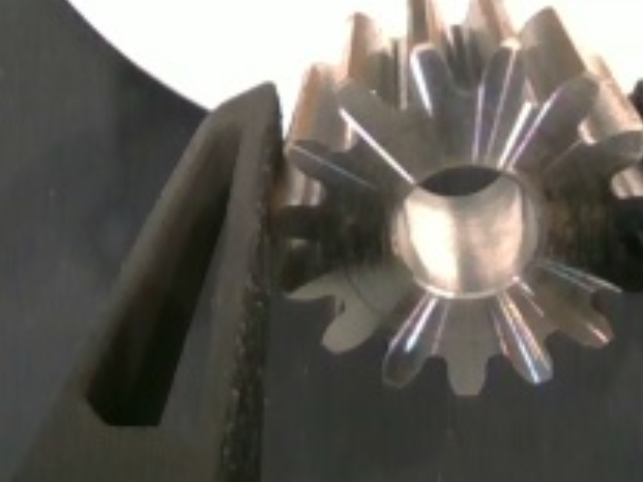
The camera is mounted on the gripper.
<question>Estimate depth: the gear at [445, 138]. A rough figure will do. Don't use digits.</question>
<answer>Ten centimetres.</answer>
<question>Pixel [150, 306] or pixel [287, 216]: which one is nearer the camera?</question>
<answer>Pixel [150, 306].</answer>
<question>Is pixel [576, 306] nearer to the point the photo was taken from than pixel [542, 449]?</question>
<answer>Yes.</answer>
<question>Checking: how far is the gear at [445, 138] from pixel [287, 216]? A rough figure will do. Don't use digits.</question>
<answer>Two centimetres.</answer>
